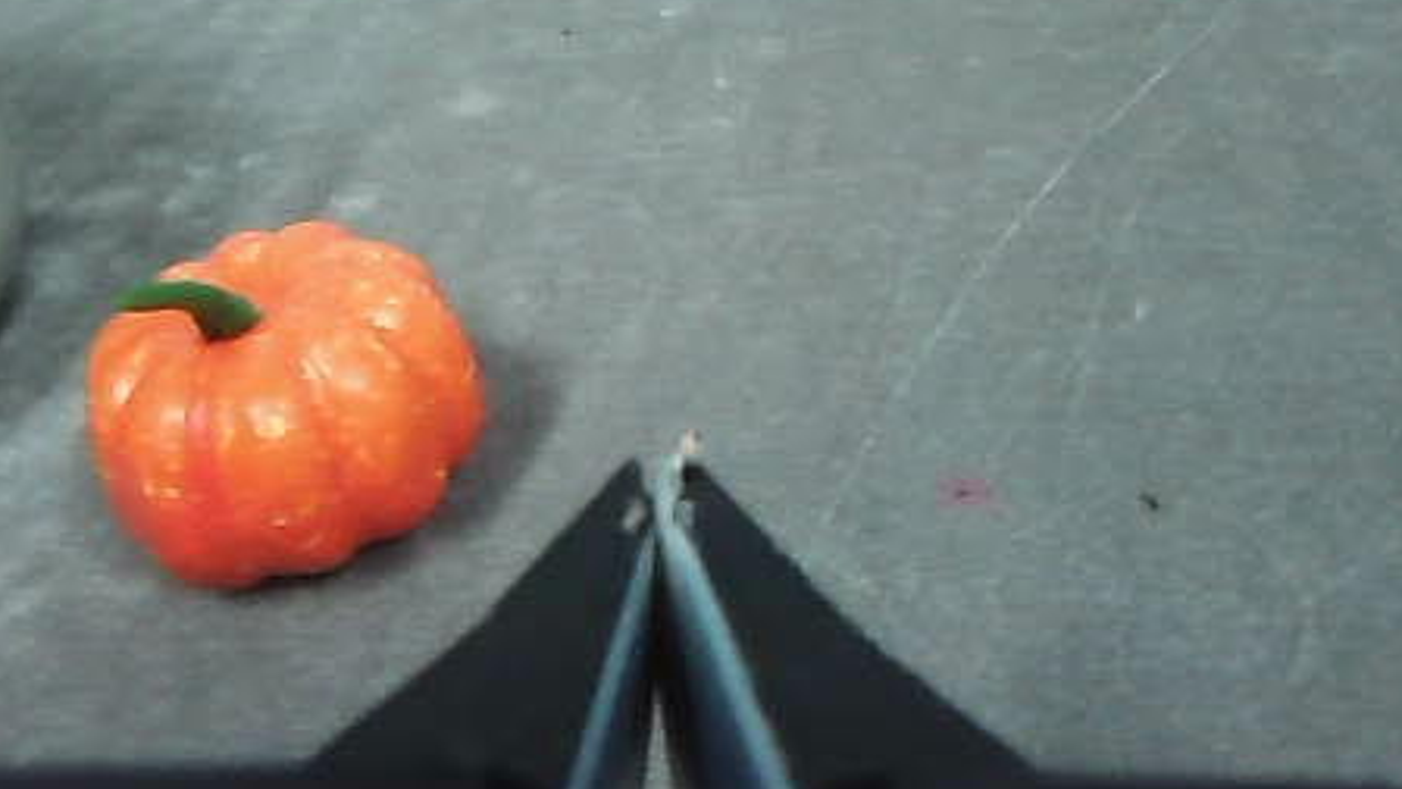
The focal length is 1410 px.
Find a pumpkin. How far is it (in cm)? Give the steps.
Position in the image: (283, 392)
Edges: (105, 490), (452, 316)
Apparent span = sqrt((452 - 105)**2 + (490 - 316)**2) = 388 px
Actual span ~ 7.7 cm
Distance = focal length * actual span / apparent span = 1410 * 7.7 / 388 = 28.0 cm
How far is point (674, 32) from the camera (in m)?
0.50
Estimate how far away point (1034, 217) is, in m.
0.37
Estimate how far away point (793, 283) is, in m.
0.36
